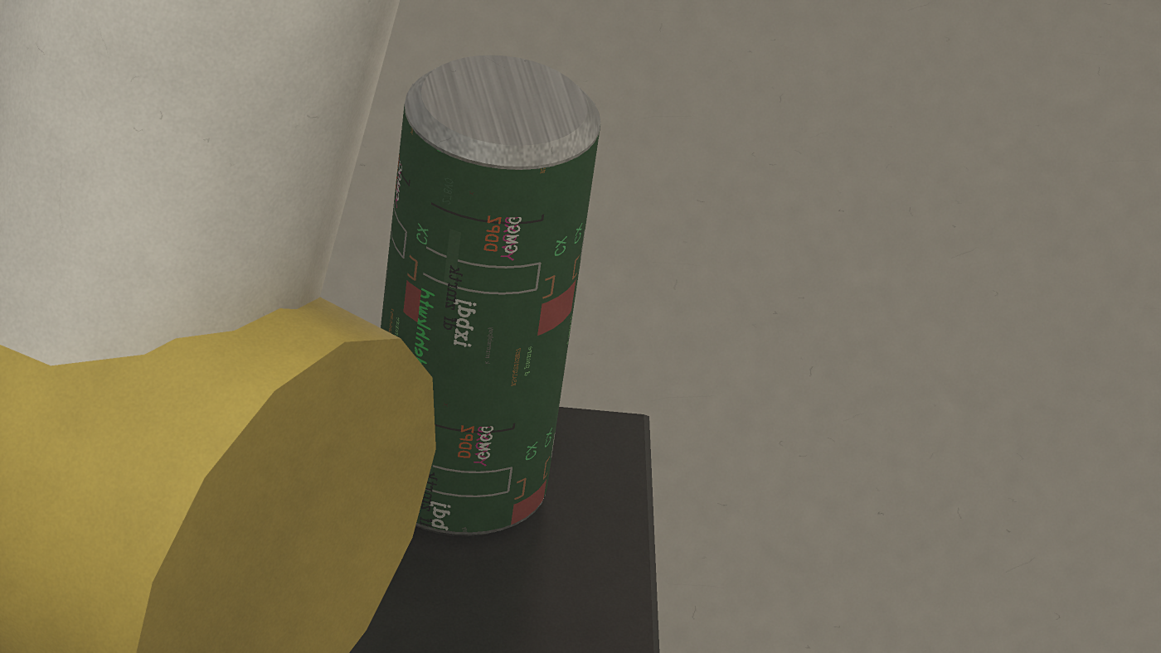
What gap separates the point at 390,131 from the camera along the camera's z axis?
257.1cm

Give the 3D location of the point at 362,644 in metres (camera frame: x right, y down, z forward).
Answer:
(-0.060, 0.087, 0.919)

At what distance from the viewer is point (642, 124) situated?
262.2 cm

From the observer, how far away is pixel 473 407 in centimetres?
92.8

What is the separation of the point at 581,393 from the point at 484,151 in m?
1.450

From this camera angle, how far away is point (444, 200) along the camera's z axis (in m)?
0.893

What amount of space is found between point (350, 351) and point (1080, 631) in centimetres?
157.0

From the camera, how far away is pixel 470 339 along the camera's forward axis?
915 mm

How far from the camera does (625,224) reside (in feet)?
8.221

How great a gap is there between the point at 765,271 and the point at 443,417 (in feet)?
5.111

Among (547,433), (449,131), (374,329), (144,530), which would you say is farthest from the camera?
(547,433)

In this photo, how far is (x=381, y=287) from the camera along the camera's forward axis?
2.403 m

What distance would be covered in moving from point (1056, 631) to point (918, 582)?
0.095m

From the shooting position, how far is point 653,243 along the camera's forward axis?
2491 mm

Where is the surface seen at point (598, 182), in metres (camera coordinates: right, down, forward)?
(0.014, -0.109, 2.548)

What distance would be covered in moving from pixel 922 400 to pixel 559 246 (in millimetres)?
1487

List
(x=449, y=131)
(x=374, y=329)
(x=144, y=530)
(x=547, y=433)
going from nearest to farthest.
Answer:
1. (x=144, y=530)
2. (x=374, y=329)
3. (x=449, y=131)
4. (x=547, y=433)

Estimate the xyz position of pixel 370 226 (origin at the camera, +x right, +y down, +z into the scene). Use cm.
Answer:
(-15.4, -7.3, 246.3)

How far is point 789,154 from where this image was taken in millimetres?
2613

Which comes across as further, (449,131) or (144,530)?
(449,131)

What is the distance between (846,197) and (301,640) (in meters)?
1.890

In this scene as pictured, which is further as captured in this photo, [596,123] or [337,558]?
[596,123]

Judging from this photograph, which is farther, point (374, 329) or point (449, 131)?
point (449, 131)
